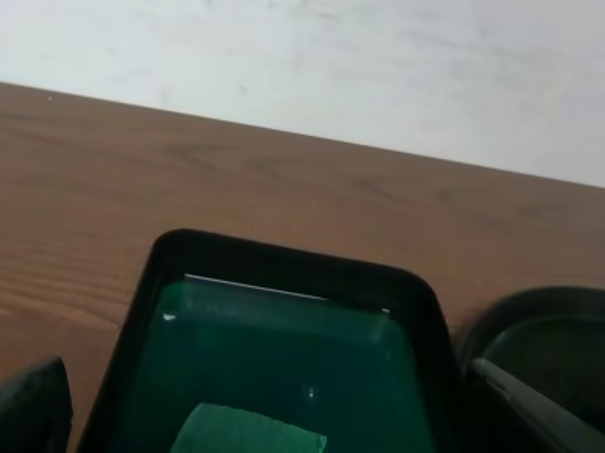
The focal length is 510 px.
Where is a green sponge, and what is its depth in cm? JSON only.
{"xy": [238, 449], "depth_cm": 22.9}
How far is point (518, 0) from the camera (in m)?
0.552
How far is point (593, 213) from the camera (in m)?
0.603
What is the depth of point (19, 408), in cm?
7.6
